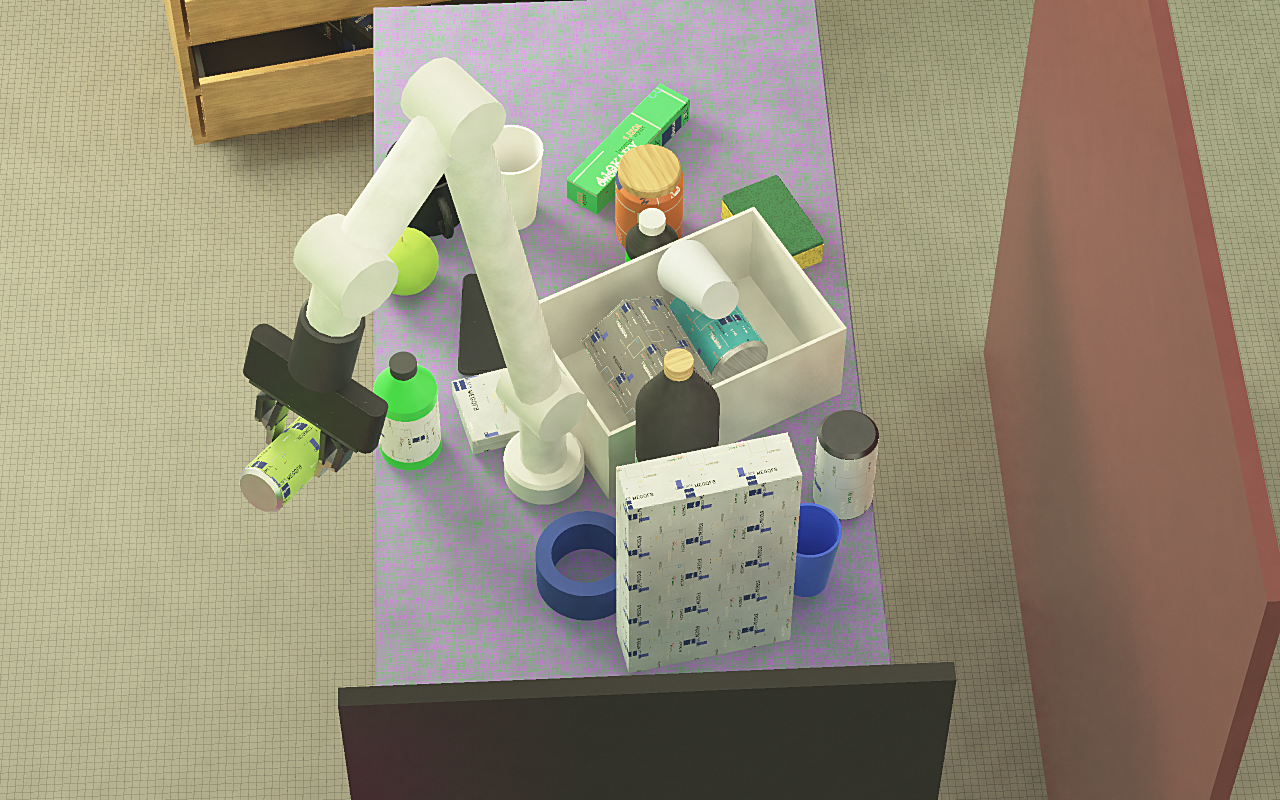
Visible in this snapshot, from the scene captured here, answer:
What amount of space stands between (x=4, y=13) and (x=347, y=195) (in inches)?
26.37

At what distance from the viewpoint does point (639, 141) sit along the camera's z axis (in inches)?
149.91

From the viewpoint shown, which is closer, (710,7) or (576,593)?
(576,593)

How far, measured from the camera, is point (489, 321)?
3.682 m

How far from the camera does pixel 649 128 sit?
382.0 cm

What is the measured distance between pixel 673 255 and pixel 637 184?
0.126m

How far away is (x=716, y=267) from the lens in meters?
3.549

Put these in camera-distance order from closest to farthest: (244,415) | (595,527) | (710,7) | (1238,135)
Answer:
(595,527)
(710,7)
(244,415)
(1238,135)

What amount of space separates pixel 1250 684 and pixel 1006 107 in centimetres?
205.4

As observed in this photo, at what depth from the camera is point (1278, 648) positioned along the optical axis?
4.341m

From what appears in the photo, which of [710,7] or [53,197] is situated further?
[53,197]

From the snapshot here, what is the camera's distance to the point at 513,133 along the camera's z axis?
12.222ft

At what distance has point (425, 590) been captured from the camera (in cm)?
347.3

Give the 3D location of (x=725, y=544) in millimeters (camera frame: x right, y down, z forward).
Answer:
(87, 146, 3257)

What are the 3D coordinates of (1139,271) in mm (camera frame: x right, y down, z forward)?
(533, -137, 3426)

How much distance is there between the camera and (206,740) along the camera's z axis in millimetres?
4252

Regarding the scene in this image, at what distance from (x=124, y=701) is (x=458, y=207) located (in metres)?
1.419
